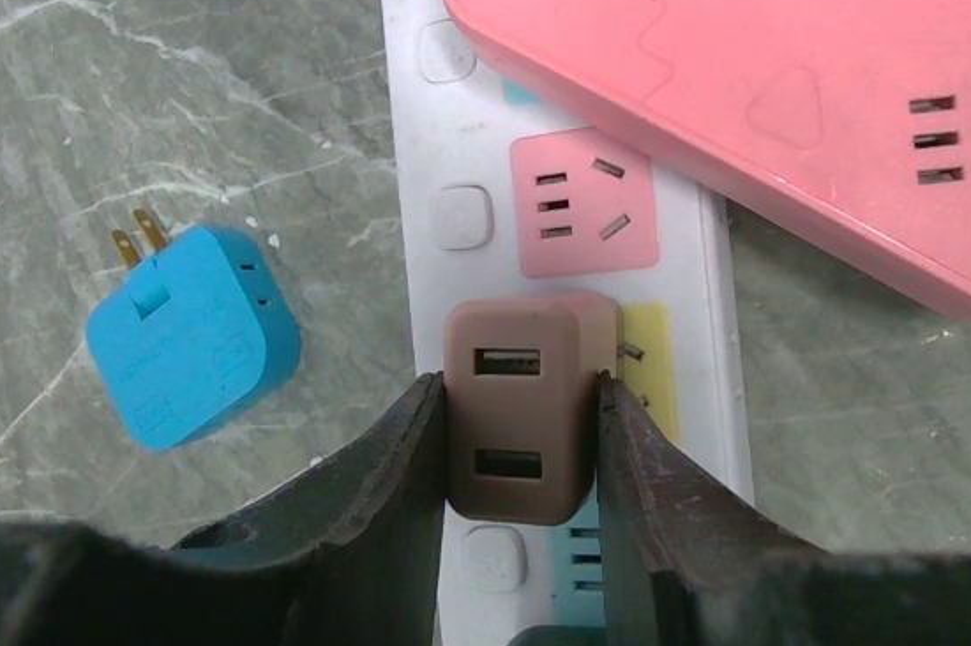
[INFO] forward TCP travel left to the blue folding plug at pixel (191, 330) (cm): 5
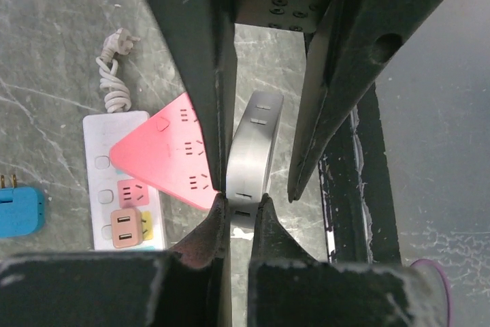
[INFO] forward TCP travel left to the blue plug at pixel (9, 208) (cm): 9
